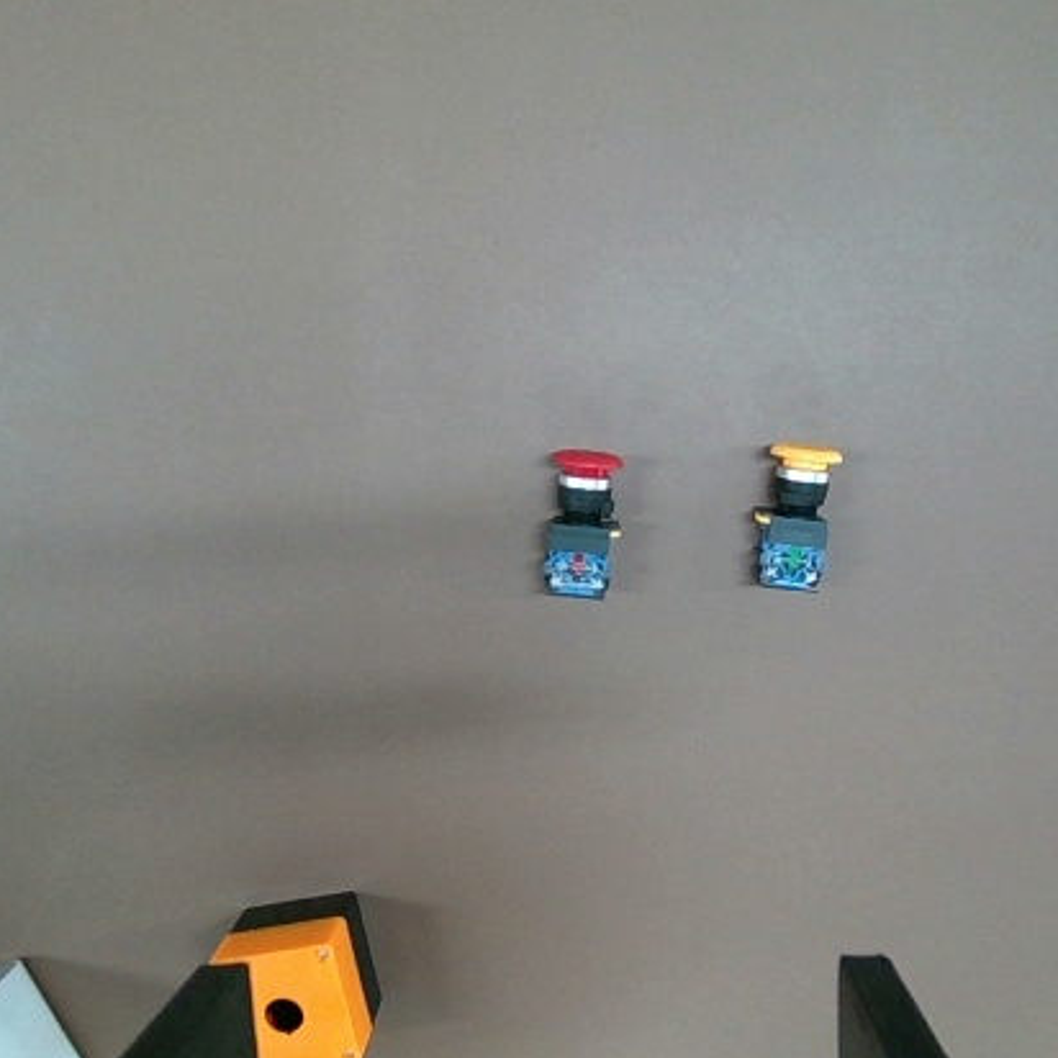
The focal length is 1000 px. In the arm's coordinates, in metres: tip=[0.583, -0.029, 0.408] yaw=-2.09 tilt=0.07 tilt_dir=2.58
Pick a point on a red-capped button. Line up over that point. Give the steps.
Red-capped button: pixel (586, 463)
Spot straight below the gripper: (586, 597)
Error right in the picture ≈ 0.000 m
Error up in the picture ≈ 0.072 m
Picture right, in the arm's axes = (cos(yaw), sin(yaw)) = (cos(-2.09), sin(-2.09)) = (-0.496, -0.868)
Picture up, in the arm's axes = (-sin(yaw), cos(yaw)) = (0.868, -0.496)
Move = error right × picture right + error up × picture up = 0.000 × (-0.496, -0.868) + 0.072 × (0.868, -0.496) = (0.062, -0.036) m
Target = tip + move = (0.583, -0.029) + (0.062, -0.036) = (0.645, -0.065) m
Length of the move = √(0.062² + (-0.036)²) = 0.072 m
Already lined up (within 0.02 m)? 0.072 ≥ 0.02, so no
